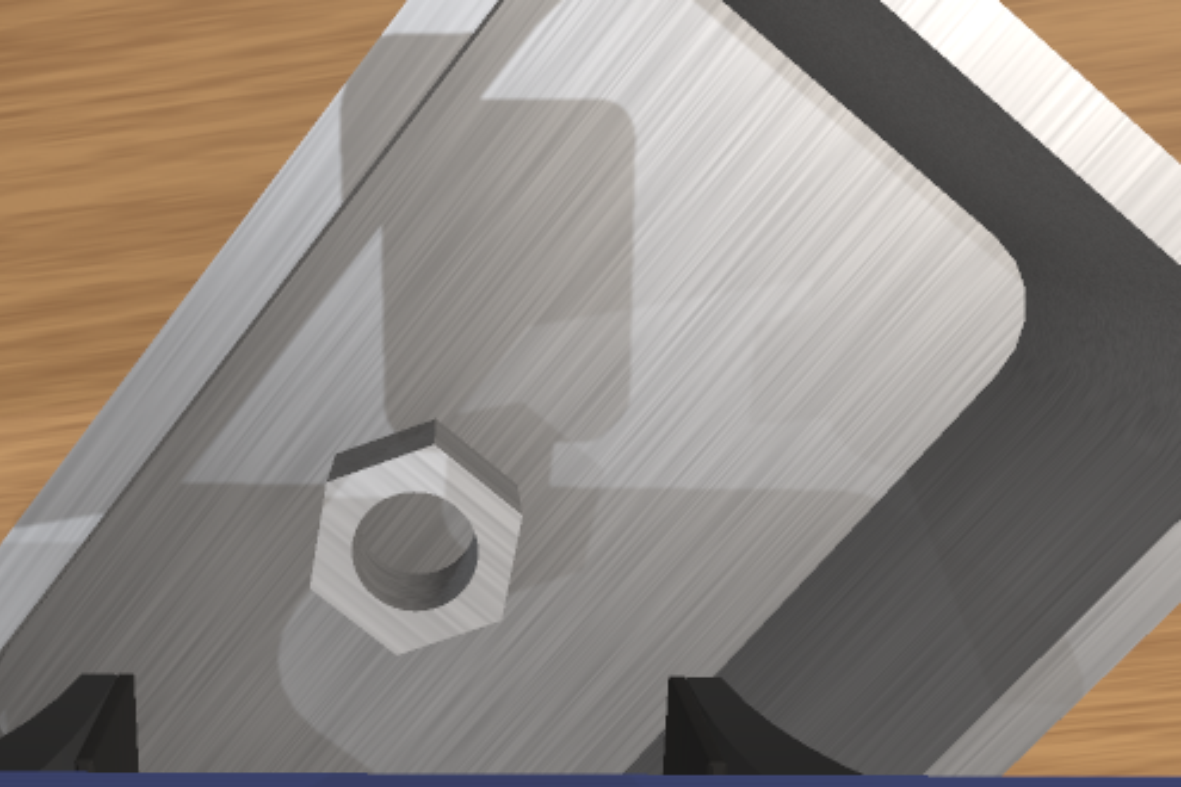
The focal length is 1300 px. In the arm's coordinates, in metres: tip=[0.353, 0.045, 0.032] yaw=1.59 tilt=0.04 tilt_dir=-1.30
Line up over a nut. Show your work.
Nut: at (409, 595)
Where the gripper would land: (422, 474)
Offset right in the picture ~ -0.002 m
Offset up in the picture ~ -0.019 m
Picture right, in the arm's axes = (cos(yaw), sin(yaw)) = (cos(1.59), sin(1.59)) = (-0.019, 1.000)
Picture up, in the arm's axes = (-sin(yaw), cos(yaw)) = (-1.000, -0.019)
Move = offset right * picture right + offset up * picture up = -0.002 * (-0.019, 1.000) + (-0.019) * (-1.000, -0.019) = (0.019, -0.002) m
Target = tip + move = (0.353, 0.045) + (0.019, -0.002) = (0.372, 0.043) m
Distance to move = sqrt(0.019**2 + (-0.002)**2) = 0.019 m
Lined up to begin with (within 0.02 m)? 0.019 < 0.02, so yes
